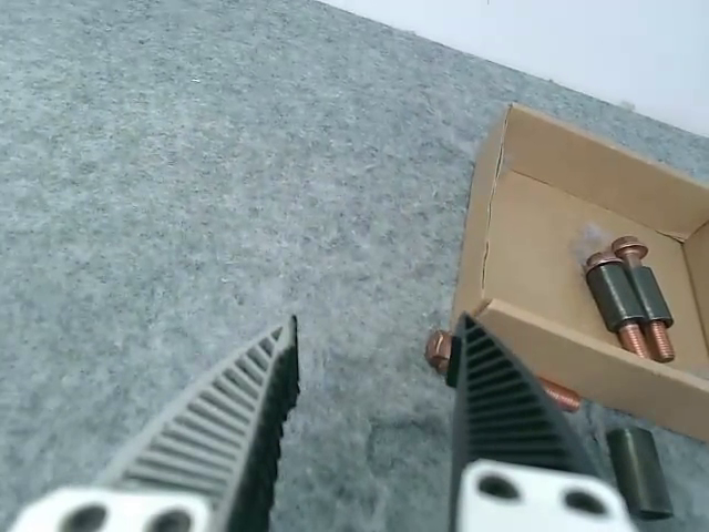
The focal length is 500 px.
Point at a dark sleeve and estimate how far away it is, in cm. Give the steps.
Location: (637, 471)
Opposite edges: (616, 480), (662, 468)
Span in the image = sqrt((662 - 616)^2 + (480 - 468)^2) = 48 px
Real span ≈ 2.0 cm
Depth = focal length * real span / span in the image = 500 * 2.0 / 48 = 20.8 cm
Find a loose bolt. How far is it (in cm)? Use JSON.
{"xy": [440, 349], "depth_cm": 21.5}
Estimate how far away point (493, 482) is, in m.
0.080
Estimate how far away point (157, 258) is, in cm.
22.1
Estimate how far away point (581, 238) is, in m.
0.302
